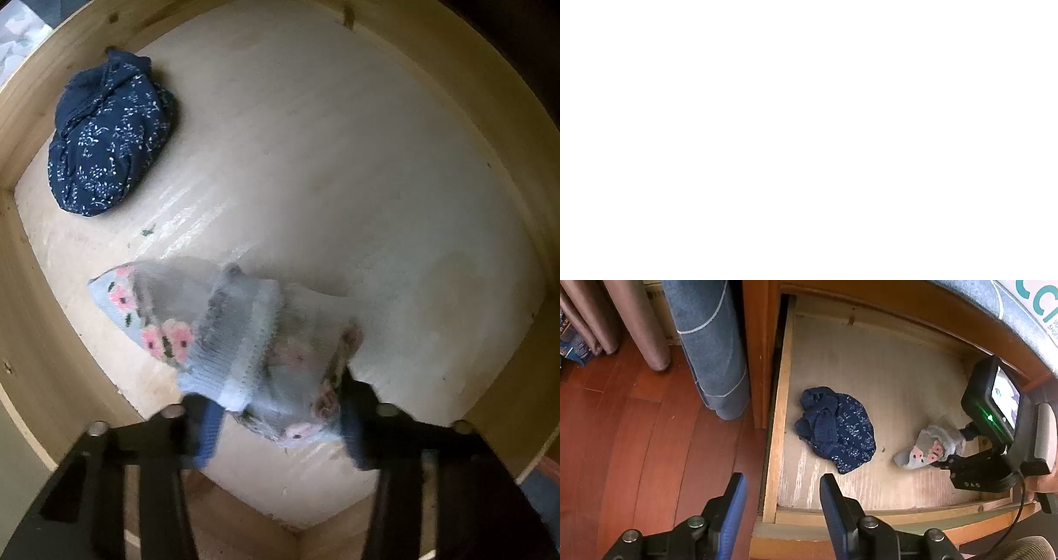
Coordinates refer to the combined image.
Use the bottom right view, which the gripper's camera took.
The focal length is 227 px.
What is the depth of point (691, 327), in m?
0.136
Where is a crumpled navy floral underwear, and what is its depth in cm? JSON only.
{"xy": [838, 429], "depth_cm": 24.3}
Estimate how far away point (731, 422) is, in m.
0.534
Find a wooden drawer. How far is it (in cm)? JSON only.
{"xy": [779, 421], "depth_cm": 20.1}
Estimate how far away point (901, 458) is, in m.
0.263
